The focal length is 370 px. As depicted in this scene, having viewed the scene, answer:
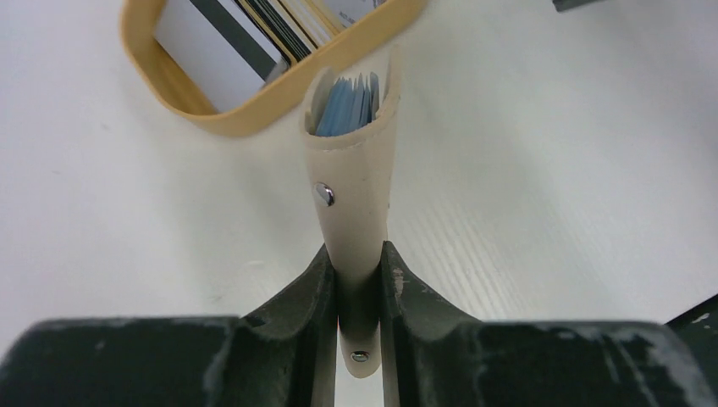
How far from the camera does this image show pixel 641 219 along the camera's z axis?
22.8 centimetres

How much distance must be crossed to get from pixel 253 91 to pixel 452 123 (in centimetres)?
12.5

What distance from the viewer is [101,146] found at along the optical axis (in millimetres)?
241

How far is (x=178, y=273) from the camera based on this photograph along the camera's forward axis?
22.9 cm

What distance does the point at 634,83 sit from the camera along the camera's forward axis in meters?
0.240

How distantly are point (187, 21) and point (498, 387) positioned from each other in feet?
0.833

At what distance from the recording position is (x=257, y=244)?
0.757 ft

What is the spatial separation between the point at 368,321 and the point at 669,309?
209 millimetres

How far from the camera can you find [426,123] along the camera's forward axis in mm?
239

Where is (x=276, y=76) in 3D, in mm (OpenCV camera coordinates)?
(-50, -72, 206)

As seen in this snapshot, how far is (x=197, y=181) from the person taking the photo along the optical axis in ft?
0.776

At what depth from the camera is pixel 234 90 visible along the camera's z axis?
213 millimetres

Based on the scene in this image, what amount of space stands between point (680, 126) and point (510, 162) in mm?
114

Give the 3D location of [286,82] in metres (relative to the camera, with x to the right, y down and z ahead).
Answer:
(-0.043, -0.068, 0.203)
